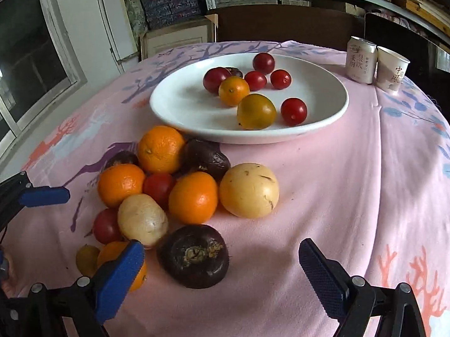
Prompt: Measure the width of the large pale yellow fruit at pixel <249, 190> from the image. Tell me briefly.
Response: Just about 1.7 inches.

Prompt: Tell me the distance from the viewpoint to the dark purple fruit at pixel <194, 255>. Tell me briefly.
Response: About 4.1 inches.

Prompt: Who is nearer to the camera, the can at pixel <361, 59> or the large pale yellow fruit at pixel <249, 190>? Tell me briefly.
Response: Closer: the large pale yellow fruit

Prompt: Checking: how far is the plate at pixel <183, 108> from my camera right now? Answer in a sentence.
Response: I'd say 9.3 inches.

